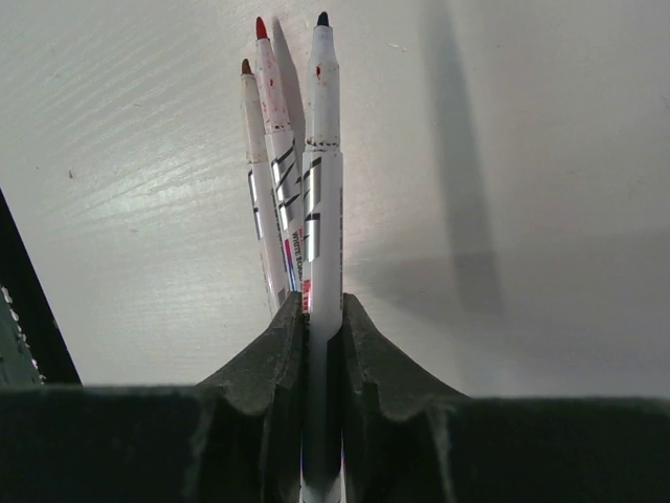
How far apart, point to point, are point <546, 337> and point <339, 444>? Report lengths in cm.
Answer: 7.2 centimeters
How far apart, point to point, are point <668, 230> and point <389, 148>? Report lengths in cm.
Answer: 7.6 centimeters
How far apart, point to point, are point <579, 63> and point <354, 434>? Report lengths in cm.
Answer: 10.2 centimeters
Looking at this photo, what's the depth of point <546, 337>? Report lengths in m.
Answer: 0.135 meters
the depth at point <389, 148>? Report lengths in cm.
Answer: 14.0 centimeters
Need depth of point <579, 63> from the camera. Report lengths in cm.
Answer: 11.1 centimeters
